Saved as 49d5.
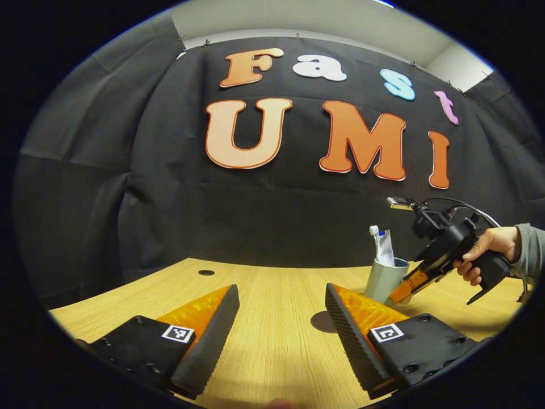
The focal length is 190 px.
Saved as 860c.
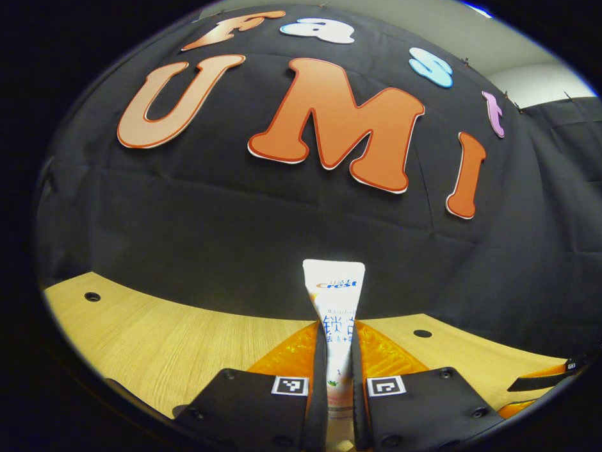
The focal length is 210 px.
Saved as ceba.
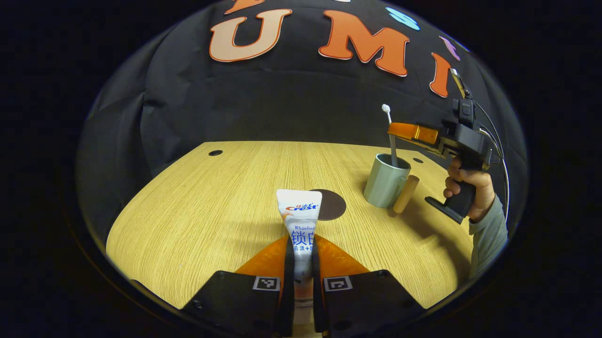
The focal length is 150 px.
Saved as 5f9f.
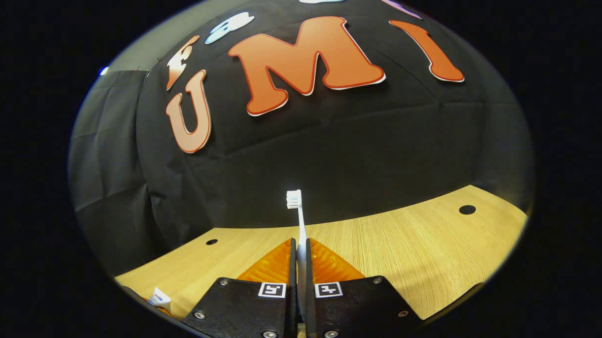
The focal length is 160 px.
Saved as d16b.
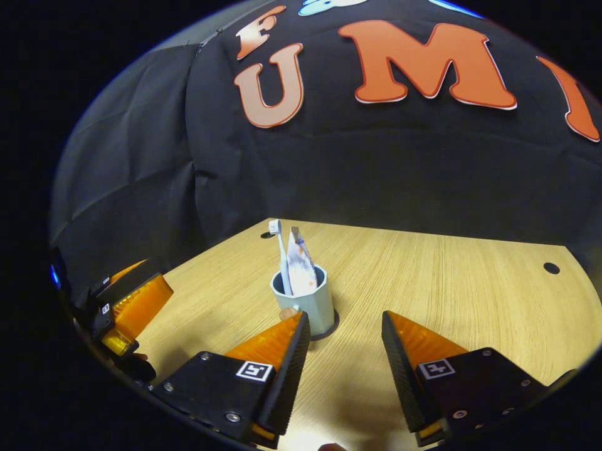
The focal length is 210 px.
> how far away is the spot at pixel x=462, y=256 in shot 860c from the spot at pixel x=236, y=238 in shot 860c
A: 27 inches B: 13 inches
A: 27 inches
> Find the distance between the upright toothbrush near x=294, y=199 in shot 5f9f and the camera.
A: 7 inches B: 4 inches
A: 7 inches
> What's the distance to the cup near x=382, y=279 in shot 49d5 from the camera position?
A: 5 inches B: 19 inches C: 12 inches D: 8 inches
C: 12 inches
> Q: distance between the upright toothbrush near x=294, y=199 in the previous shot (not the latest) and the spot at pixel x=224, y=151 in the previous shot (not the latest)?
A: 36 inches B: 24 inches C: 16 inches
C: 16 inches
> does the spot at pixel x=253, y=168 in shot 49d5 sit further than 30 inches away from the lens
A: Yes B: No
B: No
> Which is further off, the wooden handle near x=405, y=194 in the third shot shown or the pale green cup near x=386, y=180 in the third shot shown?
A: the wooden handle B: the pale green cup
B: the pale green cup
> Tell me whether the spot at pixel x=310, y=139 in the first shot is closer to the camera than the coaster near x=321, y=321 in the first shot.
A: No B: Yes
A: No
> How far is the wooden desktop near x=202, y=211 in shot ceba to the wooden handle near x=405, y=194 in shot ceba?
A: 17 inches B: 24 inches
A: 17 inches
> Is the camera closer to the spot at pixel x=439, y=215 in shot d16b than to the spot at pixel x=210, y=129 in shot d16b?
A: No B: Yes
B: Yes
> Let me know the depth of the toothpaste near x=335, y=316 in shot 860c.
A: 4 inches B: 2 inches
A: 4 inches
